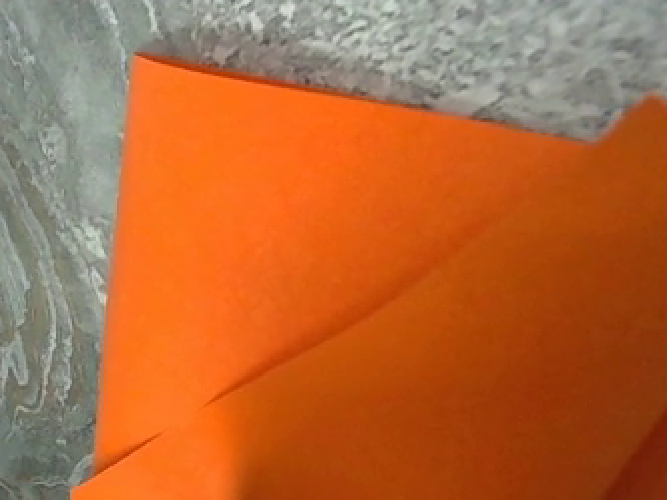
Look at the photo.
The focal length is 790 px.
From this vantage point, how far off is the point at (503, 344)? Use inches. Around 2.7 inches.
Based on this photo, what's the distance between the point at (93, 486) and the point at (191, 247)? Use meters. Looks like 0.043 meters.
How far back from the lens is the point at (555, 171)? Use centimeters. Approximately 6.5 centimeters.
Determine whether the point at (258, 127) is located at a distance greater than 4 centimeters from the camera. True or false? True
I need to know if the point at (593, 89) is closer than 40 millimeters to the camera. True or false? False
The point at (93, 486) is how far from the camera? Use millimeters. Roughly 108 millimeters.
